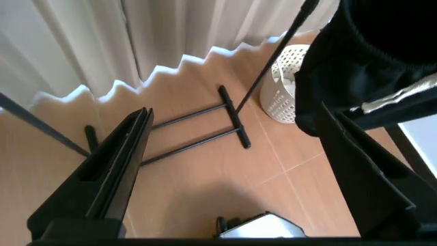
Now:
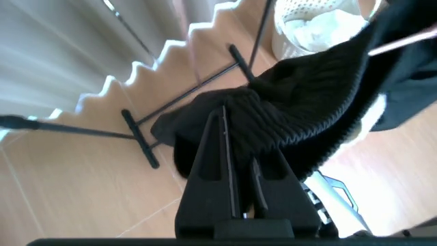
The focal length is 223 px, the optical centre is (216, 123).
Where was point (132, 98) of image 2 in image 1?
[103, 116]
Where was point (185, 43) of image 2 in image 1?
[175, 72]
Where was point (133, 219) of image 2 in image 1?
out of view
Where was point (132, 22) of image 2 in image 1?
[133, 33]
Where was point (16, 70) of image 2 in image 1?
out of view
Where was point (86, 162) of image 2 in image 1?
[15, 181]
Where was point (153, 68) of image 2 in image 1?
[137, 91]
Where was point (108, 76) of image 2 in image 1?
[81, 85]
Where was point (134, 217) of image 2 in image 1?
out of view
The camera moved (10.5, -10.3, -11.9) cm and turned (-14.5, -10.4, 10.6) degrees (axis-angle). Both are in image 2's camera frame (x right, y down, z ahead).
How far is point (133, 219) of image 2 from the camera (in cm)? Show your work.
Same point in image 1: out of view, so can't triangulate
Depth ≈ 128.3 cm
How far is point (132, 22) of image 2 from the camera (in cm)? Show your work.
Same point in image 1: (133, 33)
Lens distortion: small
With the camera's turn undone = (133, 33) rotated by (14.5, 10.4, -10.6) degrees = (147, -18)
Disparity in y = -18 - 22 = -40 px
Pixels from centre = -18 - 123 = -141 px
Depth = (focal length × move down - pixels from centre × move ahead) / disparity = (223 × (-10.3) - (-141) × (-11.9)) / (-40) = (-2296.9 - 1677.9) / (-40) = -3974.8 / (-40) = 99.4 cm
